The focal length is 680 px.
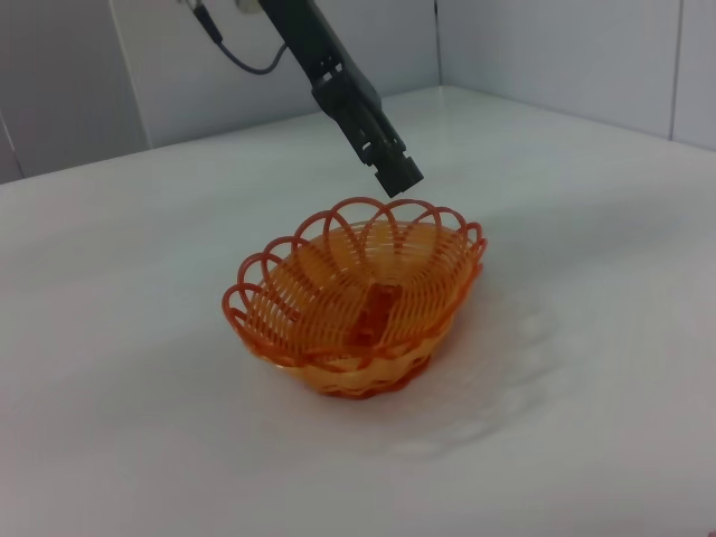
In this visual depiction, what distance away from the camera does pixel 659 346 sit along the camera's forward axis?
33.6 centimetres

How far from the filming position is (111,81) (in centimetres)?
81.5

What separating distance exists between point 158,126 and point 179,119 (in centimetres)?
2.7

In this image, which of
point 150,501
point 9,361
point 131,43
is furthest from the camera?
point 131,43

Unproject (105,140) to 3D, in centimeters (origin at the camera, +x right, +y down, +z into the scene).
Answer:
(-32.3, -16.2, 85.0)

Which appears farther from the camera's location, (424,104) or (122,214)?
(424,104)

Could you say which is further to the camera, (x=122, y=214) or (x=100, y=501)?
(x=122, y=214)

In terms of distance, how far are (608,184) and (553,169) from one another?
5.7cm

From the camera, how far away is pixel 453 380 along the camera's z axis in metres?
0.330

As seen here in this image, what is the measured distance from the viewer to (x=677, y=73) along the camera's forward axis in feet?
1.938

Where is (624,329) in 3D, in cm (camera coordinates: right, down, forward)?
(13.4, 3.1, 35.3)

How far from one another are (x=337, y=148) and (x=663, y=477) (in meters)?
0.532

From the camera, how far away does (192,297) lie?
17.65 inches

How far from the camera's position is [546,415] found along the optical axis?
299mm

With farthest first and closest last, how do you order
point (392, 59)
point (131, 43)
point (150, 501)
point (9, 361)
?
point (392, 59) → point (131, 43) → point (9, 361) → point (150, 501)

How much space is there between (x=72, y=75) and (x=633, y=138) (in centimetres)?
63.5

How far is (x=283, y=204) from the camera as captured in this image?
0.590 metres

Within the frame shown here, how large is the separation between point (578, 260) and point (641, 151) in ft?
0.734

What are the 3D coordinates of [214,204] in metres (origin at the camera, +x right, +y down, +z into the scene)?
(-0.136, -0.060, 0.612)

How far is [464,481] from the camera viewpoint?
0.270 m

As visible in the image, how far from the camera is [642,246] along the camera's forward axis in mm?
435

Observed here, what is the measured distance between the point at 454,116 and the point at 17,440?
0.589 metres

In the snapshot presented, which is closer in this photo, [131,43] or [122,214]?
[122,214]
